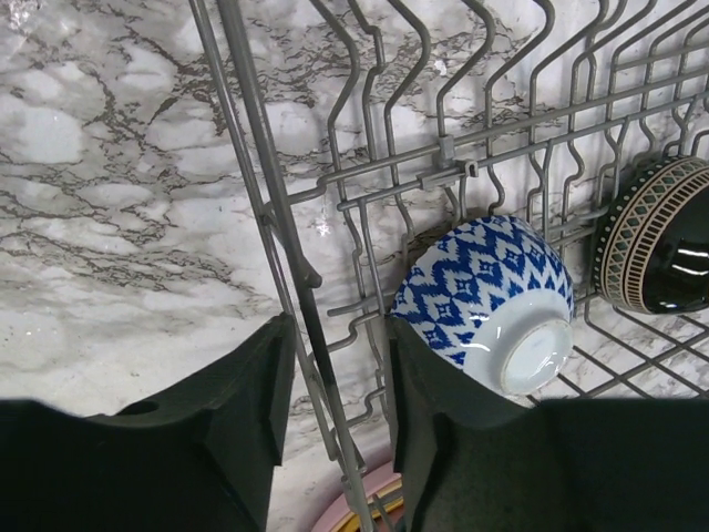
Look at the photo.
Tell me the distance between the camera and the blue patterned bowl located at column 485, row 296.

about 8 inches

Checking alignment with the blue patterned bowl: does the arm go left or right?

right

